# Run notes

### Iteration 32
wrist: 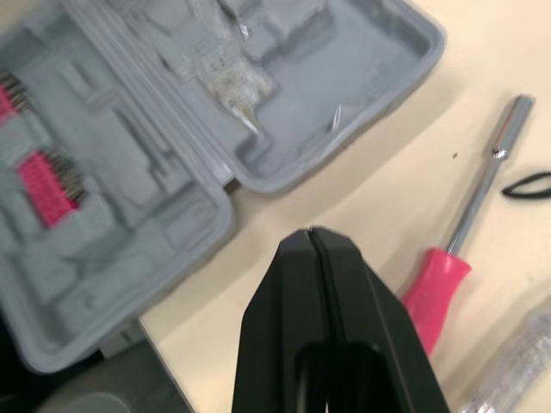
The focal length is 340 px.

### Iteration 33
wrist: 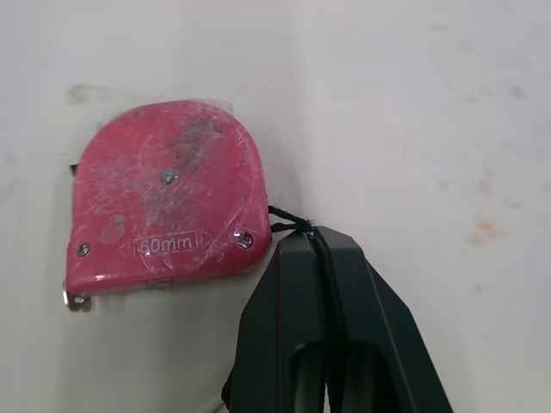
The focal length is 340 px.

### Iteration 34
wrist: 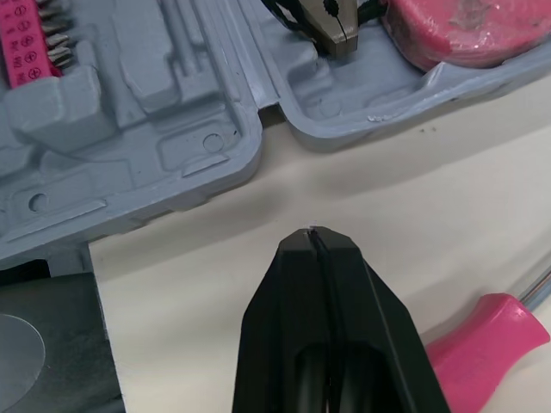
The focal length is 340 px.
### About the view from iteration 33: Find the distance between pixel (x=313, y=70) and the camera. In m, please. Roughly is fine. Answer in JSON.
{"answer_m": 0.13}

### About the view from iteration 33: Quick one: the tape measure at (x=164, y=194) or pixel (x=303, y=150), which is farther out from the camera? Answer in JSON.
{"answer": "pixel (x=303, y=150)"}

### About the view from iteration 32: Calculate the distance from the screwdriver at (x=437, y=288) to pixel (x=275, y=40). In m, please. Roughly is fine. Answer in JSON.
{"answer_m": 0.15}

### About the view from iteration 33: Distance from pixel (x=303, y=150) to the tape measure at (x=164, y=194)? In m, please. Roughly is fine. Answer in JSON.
{"answer_m": 0.05}

